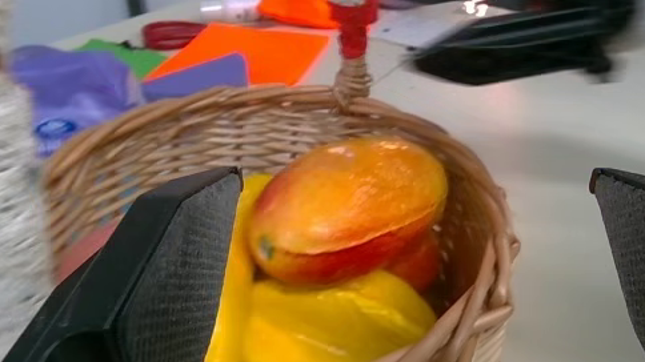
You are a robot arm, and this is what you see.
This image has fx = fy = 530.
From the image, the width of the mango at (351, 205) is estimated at 8.0 cm.
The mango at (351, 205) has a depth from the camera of 20.9 cm.
